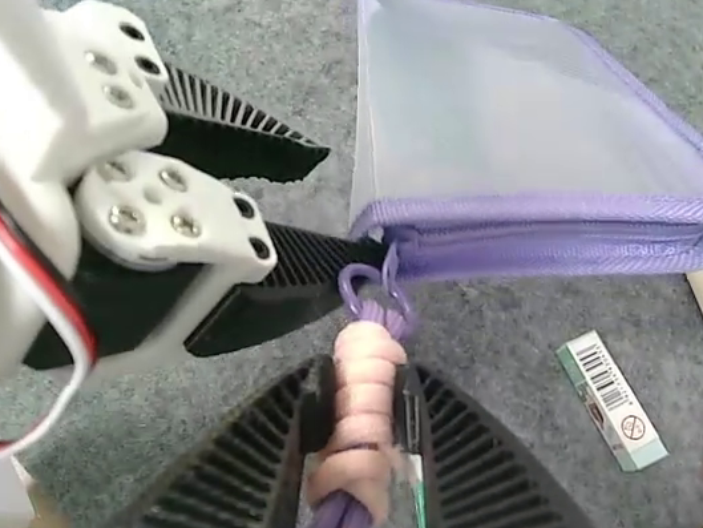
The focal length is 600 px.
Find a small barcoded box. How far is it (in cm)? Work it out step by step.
Pixel: (611, 398)
Edge pixels: (590, 415), (632, 390)
Apparent span = √((632 - 590)² + (415 - 390)²) = 49 px
True span ≈ 2.1 cm
Distance = focal length × true span / apparent span = 600 × 2.1 / 49 = 25.7 cm
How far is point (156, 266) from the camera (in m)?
0.102
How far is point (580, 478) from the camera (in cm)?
25.7
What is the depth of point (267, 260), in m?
0.119
